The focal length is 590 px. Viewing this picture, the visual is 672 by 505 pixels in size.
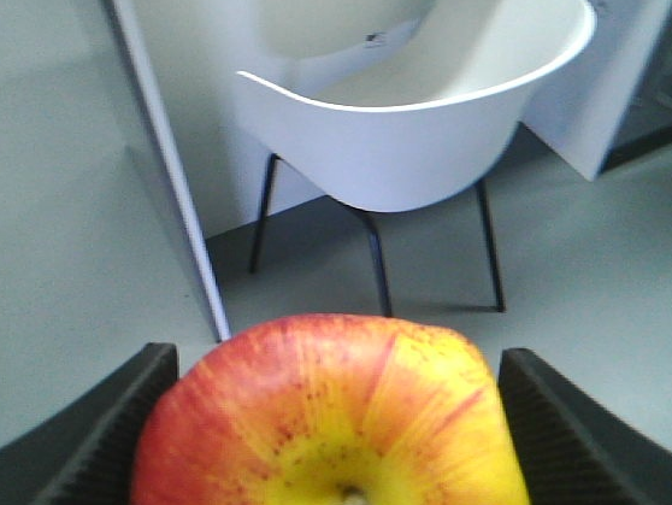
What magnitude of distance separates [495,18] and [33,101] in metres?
1.54

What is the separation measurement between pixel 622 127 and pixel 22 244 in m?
1.66

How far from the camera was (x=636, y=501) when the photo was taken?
2.76 inches

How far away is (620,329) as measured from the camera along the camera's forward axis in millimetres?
1434

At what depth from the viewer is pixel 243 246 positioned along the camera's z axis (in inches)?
63.36

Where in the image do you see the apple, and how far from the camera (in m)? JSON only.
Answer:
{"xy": [332, 423], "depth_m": 0.097}

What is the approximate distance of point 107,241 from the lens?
159.6cm

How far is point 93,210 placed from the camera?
5.465 ft

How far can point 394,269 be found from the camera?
1554 mm

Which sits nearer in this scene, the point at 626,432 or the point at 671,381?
the point at 626,432

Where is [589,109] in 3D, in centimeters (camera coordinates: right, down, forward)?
(70.2, -39.8, 164.6)

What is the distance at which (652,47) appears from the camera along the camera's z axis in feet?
4.67

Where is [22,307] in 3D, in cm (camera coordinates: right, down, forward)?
(-76.1, 13.4, 147.0)

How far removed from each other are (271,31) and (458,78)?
0.40 meters

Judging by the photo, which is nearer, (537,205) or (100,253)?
(100,253)

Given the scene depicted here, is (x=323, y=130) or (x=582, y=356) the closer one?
(x=323, y=130)

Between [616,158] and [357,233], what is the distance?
0.82 meters

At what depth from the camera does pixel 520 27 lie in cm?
106.7
